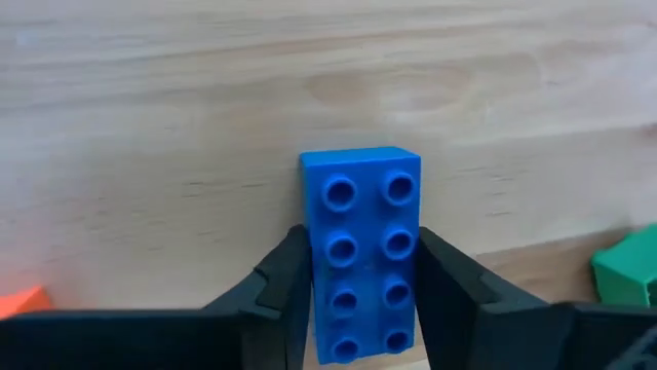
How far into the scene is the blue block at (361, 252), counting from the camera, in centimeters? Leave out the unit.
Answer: 9.5
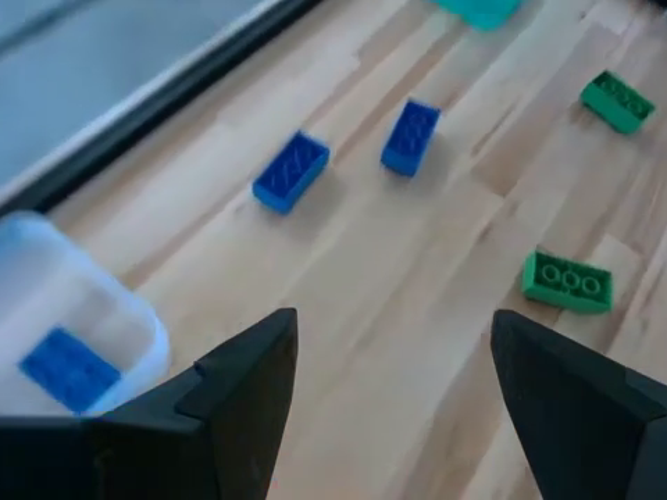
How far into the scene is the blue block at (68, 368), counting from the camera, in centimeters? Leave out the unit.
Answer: 29.2
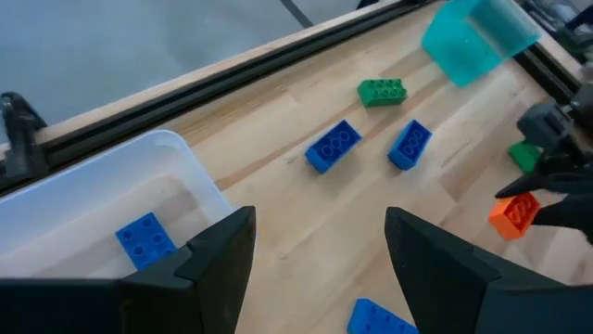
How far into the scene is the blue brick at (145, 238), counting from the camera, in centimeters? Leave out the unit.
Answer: 25.0
